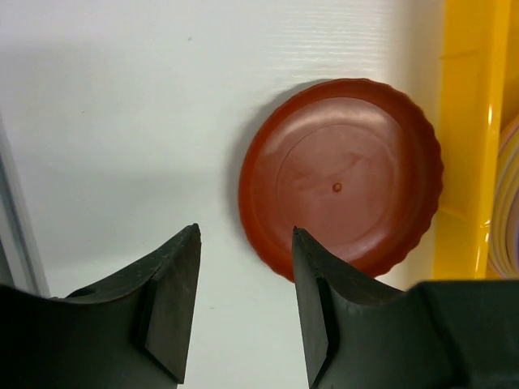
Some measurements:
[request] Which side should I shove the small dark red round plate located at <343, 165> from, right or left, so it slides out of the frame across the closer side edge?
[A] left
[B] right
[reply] A
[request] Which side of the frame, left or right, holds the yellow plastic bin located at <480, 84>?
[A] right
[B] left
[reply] A
